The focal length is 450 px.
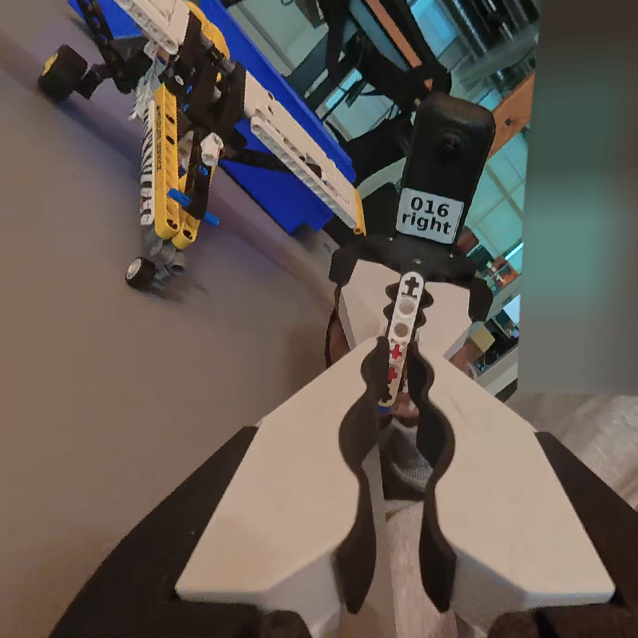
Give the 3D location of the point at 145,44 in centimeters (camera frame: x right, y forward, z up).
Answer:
(-10.4, 35.2, 17.2)

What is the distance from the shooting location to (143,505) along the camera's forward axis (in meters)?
0.151

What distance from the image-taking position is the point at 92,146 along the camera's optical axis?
33.1 centimetres

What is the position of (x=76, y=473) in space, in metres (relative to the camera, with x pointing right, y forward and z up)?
(-0.070, 0.147, -0.048)

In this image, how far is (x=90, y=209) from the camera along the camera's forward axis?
27.2 cm

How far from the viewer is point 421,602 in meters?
0.197

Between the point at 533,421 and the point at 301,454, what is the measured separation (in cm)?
27.2

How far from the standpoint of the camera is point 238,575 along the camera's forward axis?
65mm

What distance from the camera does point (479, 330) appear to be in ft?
14.508

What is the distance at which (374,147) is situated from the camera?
212.2 centimetres

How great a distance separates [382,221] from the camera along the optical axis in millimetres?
2837

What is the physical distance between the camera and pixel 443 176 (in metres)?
0.270

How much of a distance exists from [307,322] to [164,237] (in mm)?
171

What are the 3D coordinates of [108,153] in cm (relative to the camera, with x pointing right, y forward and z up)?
(-12.6, 34.0, 10.0)
